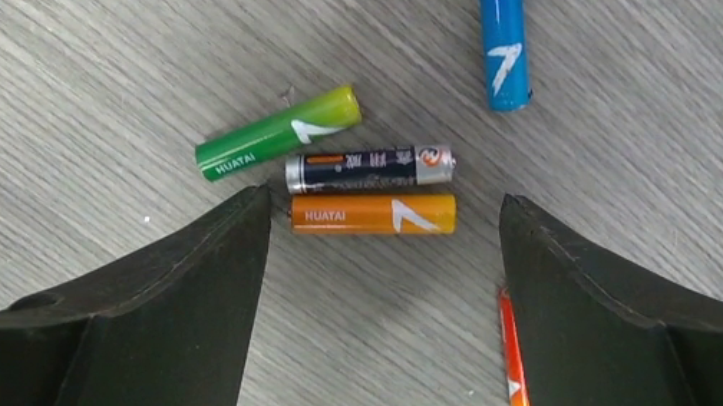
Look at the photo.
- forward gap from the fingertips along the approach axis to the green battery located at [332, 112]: 1.0 centimeters
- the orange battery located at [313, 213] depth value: 14.4 centimeters
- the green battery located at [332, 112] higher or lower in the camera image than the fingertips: higher
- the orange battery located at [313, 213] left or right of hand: left
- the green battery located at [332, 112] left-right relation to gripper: left
